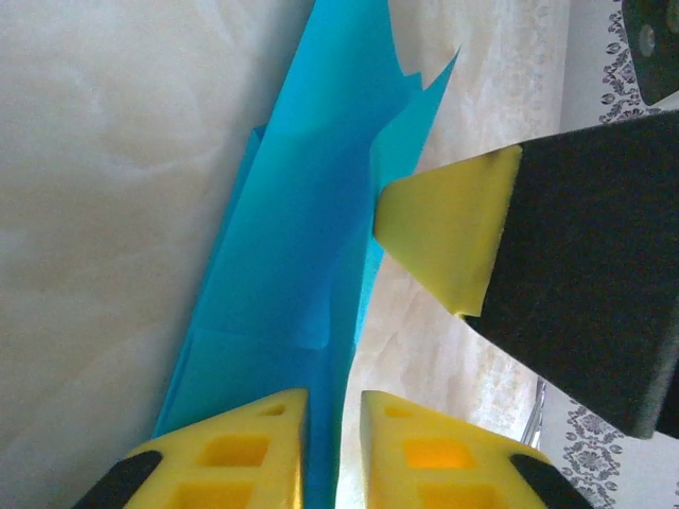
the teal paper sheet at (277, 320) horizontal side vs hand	Left.
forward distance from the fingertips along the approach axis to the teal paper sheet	0.013 m.
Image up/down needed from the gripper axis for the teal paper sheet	Up.
